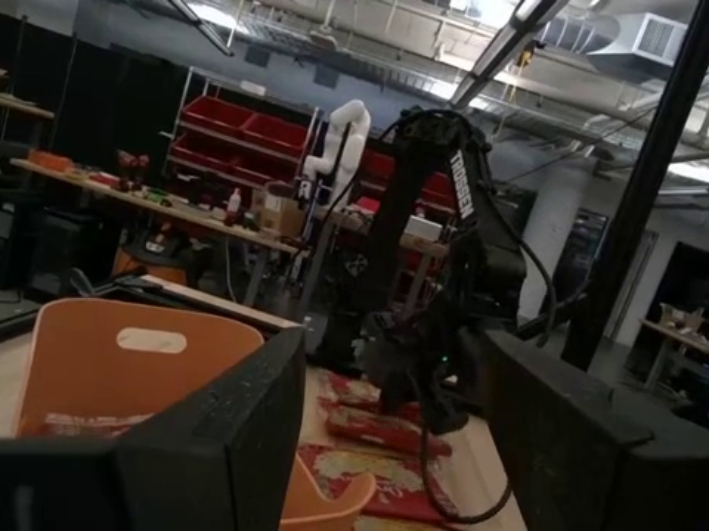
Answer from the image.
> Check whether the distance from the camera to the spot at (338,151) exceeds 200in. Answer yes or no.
No.
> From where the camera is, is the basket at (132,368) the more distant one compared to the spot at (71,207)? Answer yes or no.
No.
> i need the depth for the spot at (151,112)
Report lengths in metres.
About 3.936m.
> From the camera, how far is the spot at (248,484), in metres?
About 0.065m.
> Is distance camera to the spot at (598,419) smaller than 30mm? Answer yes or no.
No.
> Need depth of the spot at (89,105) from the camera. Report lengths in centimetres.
About 385.9cm.
